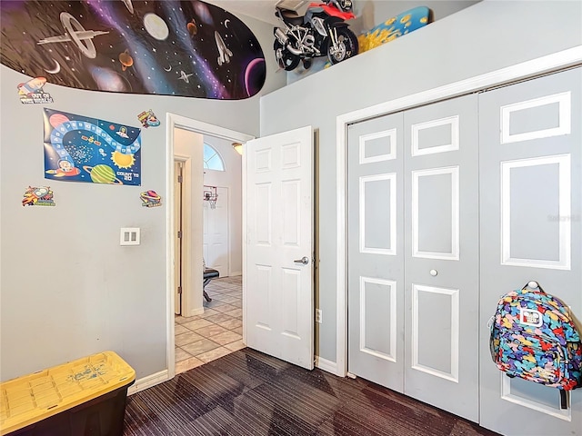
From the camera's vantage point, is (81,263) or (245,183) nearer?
(81,263)

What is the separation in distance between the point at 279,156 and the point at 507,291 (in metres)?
1.89

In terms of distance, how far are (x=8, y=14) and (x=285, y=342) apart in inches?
115

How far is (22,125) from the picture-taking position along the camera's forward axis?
1728 mm

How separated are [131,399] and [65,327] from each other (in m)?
0.68

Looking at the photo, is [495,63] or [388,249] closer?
[495,63]

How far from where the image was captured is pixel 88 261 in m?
1.98

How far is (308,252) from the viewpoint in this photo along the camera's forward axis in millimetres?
2445

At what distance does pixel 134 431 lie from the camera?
1.77 m

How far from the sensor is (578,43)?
1.43 m

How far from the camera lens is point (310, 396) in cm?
209

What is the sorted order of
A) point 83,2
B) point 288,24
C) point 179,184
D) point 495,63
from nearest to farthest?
1. point 495,63
2. point 83,2
3. point 288,24
4. point 179,184

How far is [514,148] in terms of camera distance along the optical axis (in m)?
1.62

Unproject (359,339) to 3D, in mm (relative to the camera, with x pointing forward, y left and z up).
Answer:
(2287, -529, -936)

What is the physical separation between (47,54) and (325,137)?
6.34ft

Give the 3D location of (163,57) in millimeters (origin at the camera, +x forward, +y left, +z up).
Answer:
(2324, 1001, 1257)

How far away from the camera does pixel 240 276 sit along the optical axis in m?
6.73

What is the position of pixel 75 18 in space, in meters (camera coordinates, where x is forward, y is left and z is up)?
(1.94, 1.41, 1.31)

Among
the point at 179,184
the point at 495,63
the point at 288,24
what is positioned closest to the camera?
the point at 495,63

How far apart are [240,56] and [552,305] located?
2990mm

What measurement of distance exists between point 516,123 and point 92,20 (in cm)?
272

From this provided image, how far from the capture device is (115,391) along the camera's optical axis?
1.62 metres

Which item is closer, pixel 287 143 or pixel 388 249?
pixel 388 249
